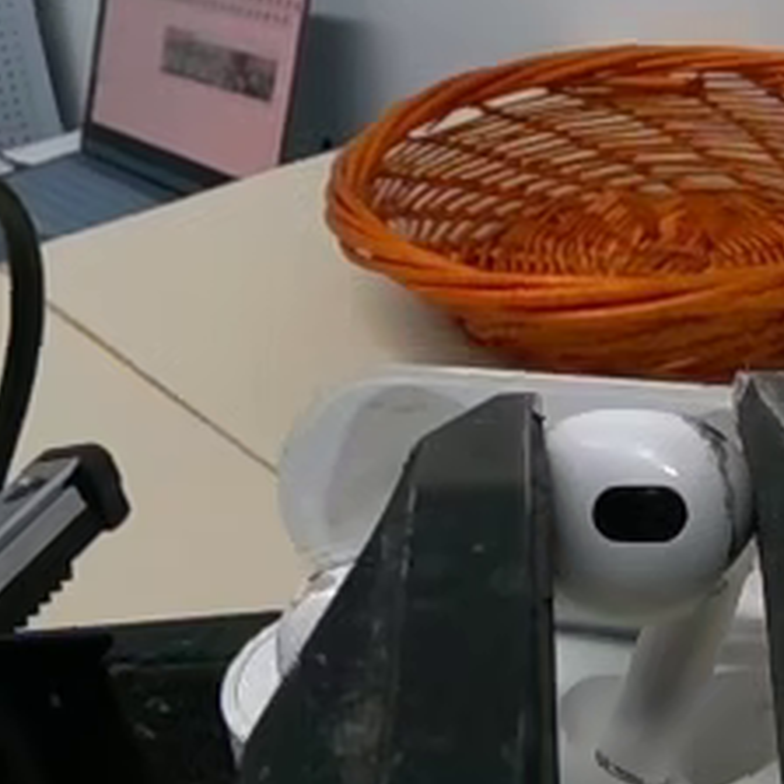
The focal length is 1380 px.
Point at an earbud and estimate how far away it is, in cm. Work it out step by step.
Location: (652, 491)
Edges: (644, 410), (660, 612)
Apparent size = sqrt((660 - 644)^2 + (612 - 410)^2) = 203 px
Real size ≈ 1.4 cm
Depth = focal length * real size / apparent size = 1380 * 1.4 / 203 = 9.5 cm
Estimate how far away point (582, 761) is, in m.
0.102
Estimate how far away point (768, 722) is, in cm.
9.9
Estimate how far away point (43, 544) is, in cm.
16.9
